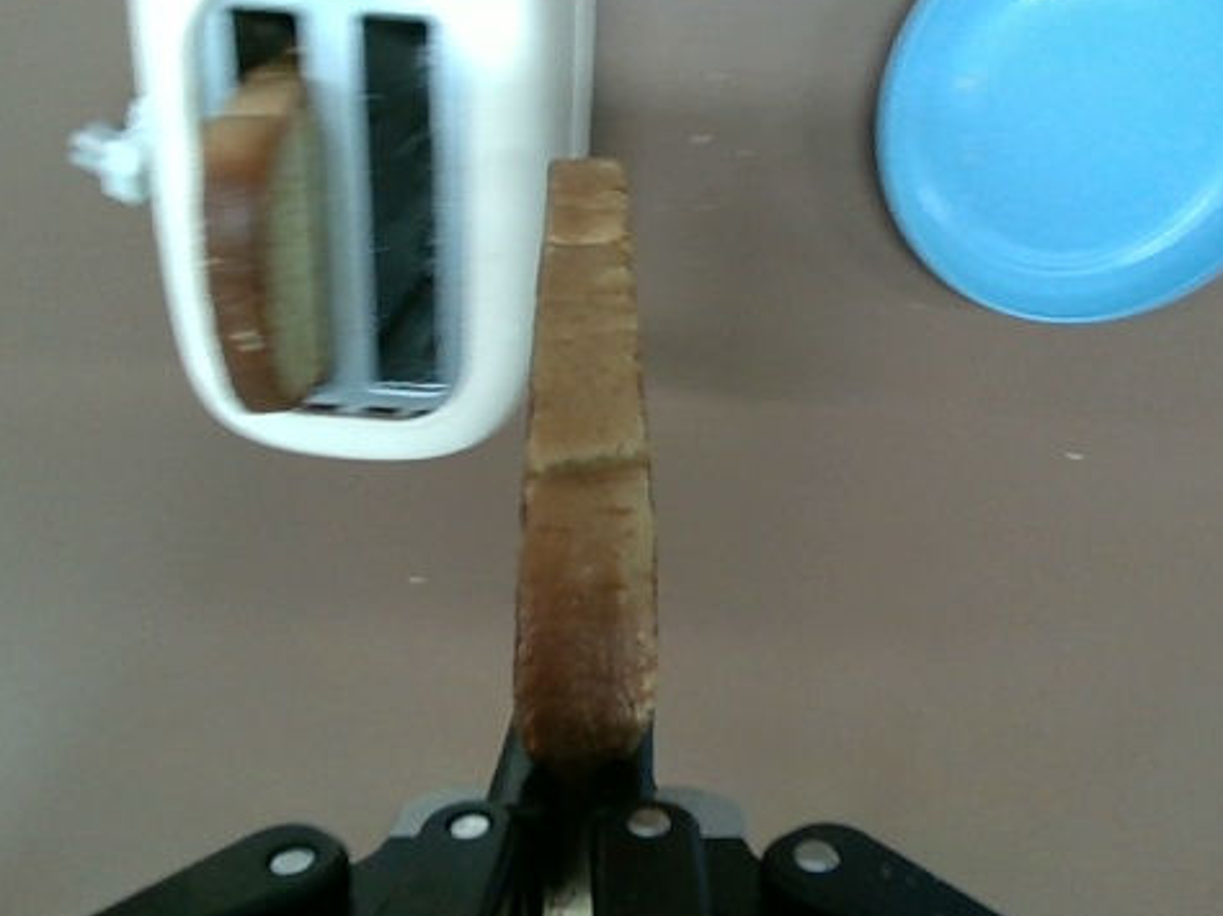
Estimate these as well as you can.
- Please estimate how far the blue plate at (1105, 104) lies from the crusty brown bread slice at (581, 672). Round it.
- 43 cm
